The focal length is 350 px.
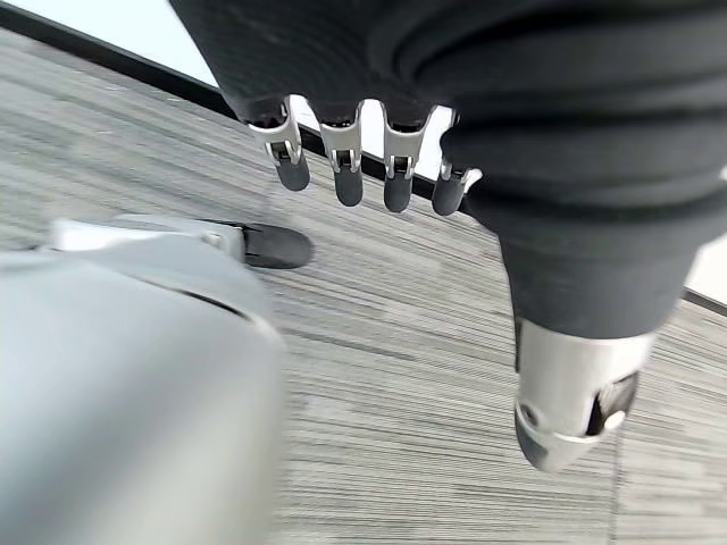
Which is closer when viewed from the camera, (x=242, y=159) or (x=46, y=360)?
(x=46, y=360)

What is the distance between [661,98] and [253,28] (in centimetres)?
6.2

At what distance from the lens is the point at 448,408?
27.65 inches

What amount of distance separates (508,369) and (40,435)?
77.3 cm

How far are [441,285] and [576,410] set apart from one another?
26.59 inches

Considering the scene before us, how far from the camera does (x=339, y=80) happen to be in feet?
0.225

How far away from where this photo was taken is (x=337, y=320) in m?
0.638

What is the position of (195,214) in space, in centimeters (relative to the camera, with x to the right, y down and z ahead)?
(-28.4, -12.4, 56.9)

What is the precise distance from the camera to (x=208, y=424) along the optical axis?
174mm

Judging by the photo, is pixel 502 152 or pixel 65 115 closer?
pixel 502 152

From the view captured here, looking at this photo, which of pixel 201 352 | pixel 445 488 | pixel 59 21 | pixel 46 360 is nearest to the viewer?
pixel 46 360

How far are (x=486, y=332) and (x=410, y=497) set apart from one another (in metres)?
0.358

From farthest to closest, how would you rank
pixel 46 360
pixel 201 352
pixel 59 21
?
pixel 59 21 → pixel 201 352 → pixel 46 360

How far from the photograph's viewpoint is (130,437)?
5.77 inches

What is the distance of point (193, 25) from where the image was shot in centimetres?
6.5

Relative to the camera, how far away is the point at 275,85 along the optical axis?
78 mm

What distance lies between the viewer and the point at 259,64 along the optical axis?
0.071 metres

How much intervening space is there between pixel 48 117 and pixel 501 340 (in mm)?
875

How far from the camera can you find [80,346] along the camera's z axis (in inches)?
6.27

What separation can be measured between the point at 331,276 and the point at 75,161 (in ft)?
1.359

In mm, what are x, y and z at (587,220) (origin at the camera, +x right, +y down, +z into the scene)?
(28, -9, 46)

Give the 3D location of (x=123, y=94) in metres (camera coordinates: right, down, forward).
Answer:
(-0.391, -0.307, 0.553)

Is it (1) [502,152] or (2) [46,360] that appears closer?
(1) [502,152]
